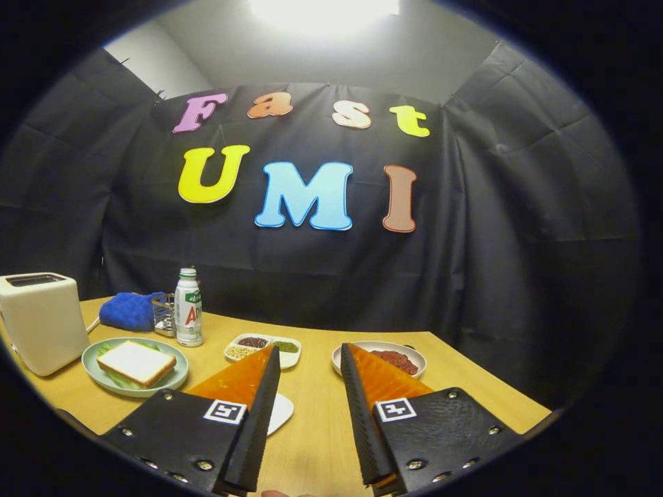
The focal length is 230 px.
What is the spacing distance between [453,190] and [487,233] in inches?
9.69

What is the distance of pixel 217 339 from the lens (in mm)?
460

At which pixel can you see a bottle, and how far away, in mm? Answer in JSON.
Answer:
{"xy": [188, 307], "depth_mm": 391}

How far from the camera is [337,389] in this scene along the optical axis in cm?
32.1

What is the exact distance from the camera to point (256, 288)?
744 mm

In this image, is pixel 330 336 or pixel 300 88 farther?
pixel 300 88

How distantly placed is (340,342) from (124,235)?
3.394ft

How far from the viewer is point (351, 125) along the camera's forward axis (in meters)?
0.837

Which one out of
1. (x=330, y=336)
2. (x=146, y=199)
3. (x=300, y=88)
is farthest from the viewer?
(x=300, y=88)

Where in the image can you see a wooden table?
(313, 428)

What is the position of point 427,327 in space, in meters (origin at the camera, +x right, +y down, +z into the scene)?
(0.386, 0.349, 0.785)

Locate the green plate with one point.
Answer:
(99, 369)

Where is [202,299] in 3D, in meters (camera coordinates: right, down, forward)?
(-0.476, 0.213, 0.719)

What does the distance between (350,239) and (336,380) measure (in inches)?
21.18

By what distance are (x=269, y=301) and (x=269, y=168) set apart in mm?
569

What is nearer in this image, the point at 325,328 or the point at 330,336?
the point at 330,336

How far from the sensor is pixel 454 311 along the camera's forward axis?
781 mm

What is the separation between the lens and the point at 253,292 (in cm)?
74.2

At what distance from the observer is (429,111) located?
2.904 feet

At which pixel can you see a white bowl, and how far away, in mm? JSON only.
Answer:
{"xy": [410, 352], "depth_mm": 435}

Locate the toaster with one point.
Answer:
[43,319]

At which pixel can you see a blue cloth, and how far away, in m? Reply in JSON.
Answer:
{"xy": [127, 310], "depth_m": 0.370}

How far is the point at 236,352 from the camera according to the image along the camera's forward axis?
39.6 cm
